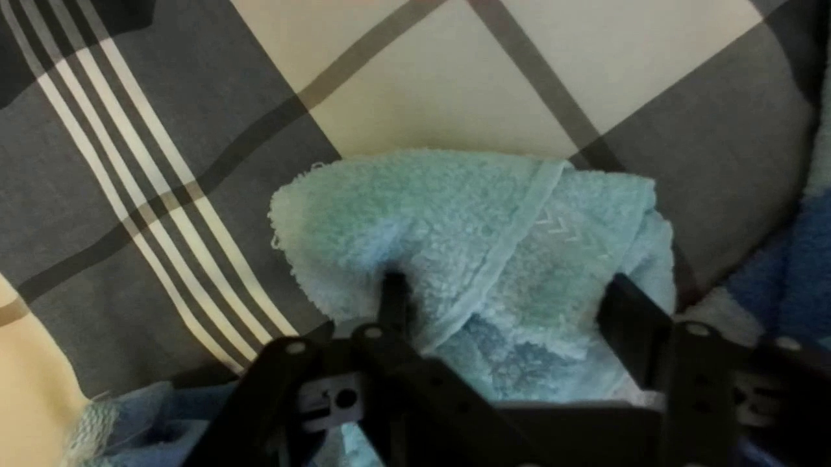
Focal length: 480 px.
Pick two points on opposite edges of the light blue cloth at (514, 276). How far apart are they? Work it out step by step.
True span ~ 13.5 cm
Endpoints: (291, 266), (675, 284)
Span in the image = sqrt((675 - 291)**2 + (284 - 266)**2) = 384 px
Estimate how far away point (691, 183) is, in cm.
18.2
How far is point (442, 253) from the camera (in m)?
0.149
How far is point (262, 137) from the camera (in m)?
0.195
